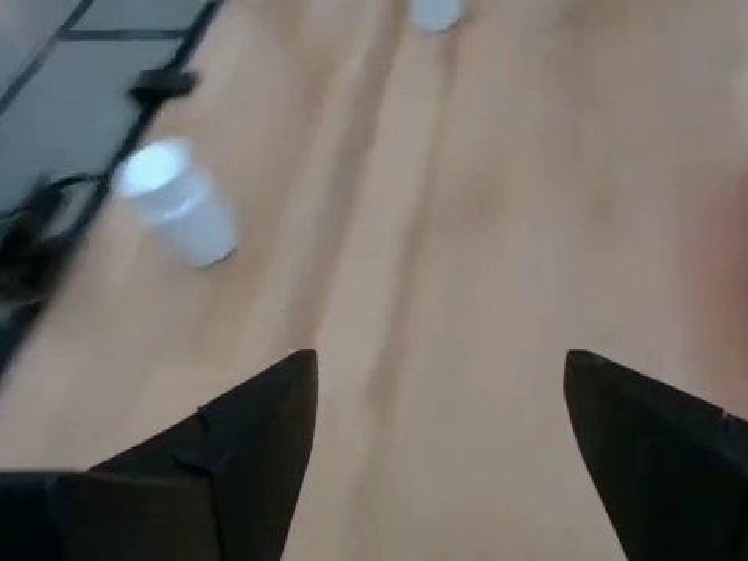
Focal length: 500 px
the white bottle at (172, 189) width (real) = 42 mm
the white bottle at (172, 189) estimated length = 77 mm
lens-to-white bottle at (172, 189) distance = 267 mm
